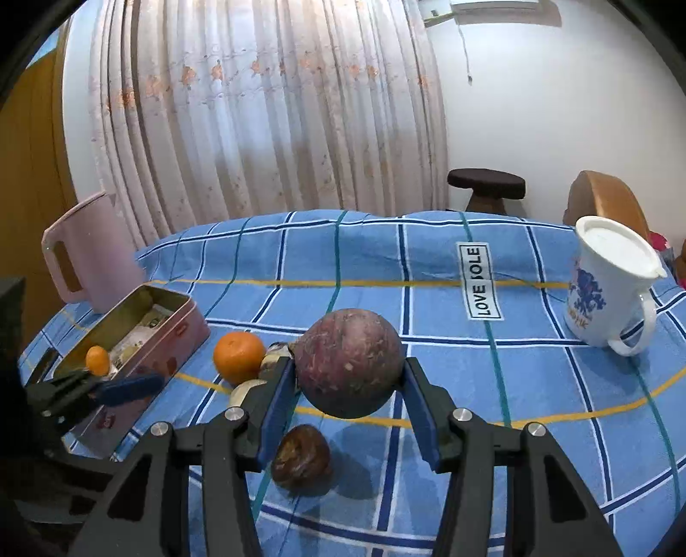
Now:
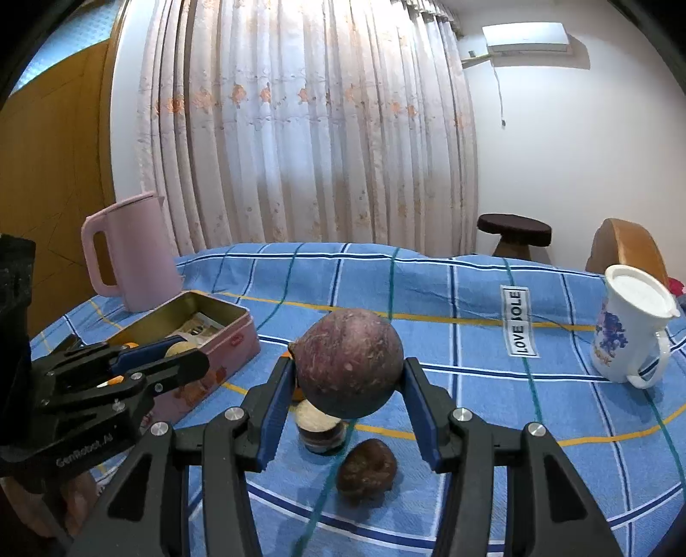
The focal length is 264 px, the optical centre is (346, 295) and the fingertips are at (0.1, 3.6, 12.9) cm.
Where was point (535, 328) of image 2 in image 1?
[498, 287]
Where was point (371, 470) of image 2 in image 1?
[301, 458]
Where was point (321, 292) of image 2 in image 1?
[268, 267]
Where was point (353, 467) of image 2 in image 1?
[284, 456]
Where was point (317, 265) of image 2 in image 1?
[263, 239]
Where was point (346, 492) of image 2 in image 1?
[281, 482]
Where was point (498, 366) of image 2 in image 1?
[456, 332]
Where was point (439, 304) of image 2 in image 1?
[390, 267]
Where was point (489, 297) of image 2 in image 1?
[446, 255]
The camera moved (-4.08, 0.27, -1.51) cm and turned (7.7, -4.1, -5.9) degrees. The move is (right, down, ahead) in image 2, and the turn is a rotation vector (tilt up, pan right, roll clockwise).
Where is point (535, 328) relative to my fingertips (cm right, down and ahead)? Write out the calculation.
In image 1: (498, 287)
Lens distortion: too large to triangulate
Depth by eye ~ 24.4 cm
Right of the camera ~ 21.7 cm
Down from the camera ~ 3.8 cm
From the fingertips = (right, down, depth) - fingertips = (21.7, 3.8, 24.4) - (0.1, 3.6, 12.9) = (21.6, 0.2, 11.5) cm
Between the fingers? no
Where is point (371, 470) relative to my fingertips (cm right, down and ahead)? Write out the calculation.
In image 1: (301, 458)
Lens distortion: too large to triangulate
Depth by eye ~ 12.5 cm
Right of the camera ~ 1.4 cm
Down from the camera ~ 9.9 cm
From the fingertips = (right, down, depth) - fingertips = (1.4, 9.9, 12.5) - (0.1, 3.6, 12.9) = (1.3, 6.3, -0.4) cm
Between the fingers? no
